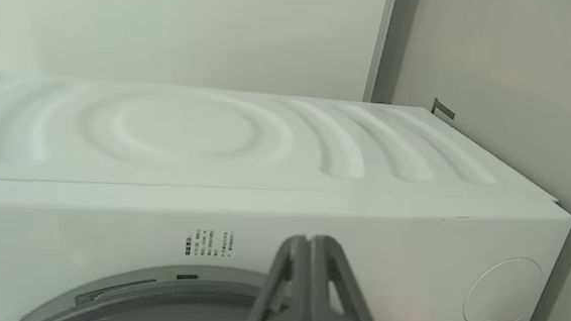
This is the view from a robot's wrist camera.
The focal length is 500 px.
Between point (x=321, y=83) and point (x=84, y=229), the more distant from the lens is point (x=321, y=83).
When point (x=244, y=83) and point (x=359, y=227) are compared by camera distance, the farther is point (x=244, y=83).
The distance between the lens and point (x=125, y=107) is six hundred seventy-three millimetres.
